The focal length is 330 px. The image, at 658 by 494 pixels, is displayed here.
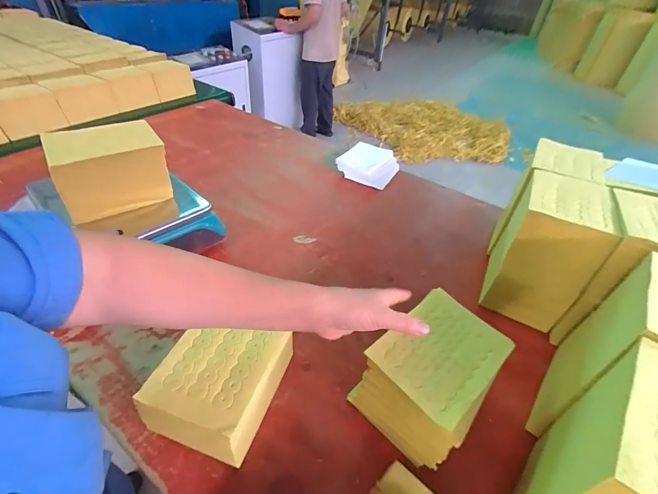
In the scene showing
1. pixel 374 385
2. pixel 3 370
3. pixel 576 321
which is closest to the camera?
pixel 3 370

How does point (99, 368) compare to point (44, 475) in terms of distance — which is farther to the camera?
point (99, 368)

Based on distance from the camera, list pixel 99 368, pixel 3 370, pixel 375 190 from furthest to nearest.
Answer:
1. pixel 375 190
2. pixel 99 368
3. pixel 3 370

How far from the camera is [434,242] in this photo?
0.681 m

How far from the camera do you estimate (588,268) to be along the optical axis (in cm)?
47.8

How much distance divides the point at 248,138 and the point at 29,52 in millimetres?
843

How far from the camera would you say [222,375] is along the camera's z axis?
37.4cm

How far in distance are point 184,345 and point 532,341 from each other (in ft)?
1.827

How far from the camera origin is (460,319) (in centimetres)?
43.7

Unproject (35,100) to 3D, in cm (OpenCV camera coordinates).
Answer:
(-81.1, -40.5, 89.8)

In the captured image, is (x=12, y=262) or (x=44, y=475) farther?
(x=12, y=262)

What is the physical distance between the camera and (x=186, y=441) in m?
0.394

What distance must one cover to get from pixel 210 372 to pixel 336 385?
18.4 centimetres

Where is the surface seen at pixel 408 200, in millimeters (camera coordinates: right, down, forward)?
(206, -122, 846)

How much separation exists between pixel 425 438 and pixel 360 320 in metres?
0.144

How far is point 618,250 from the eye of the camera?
1.463 feet

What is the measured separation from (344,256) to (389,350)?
0.313 m

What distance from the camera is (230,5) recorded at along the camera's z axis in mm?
2296

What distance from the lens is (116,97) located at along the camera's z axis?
1.087 m

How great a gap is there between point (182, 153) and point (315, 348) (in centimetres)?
74.8

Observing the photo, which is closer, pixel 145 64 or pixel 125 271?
pixel 125 271

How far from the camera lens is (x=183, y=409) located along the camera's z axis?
1.131ft

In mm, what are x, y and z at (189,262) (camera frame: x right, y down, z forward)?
(-140, 16, 325)
